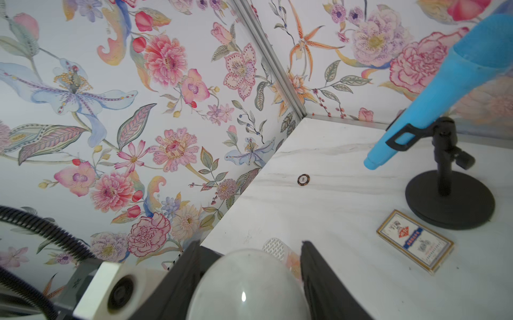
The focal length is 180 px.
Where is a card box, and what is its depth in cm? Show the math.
Pixel: (415, 241)
Opposite edges: (404, 254), (424, 227)
Span in the image = sqrt((424 - 404)^2 + (254 - 227)^2) = 34 px
Actual span: about 5.8 cm
Distance = focal length * actual span / span in the image = 180 * 5.8 / 34 = 30.7 cm
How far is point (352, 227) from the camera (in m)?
0.408
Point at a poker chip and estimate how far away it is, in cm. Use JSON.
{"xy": [303, 180], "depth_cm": 57.5}
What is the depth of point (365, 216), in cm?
40.5
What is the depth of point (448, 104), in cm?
21.1
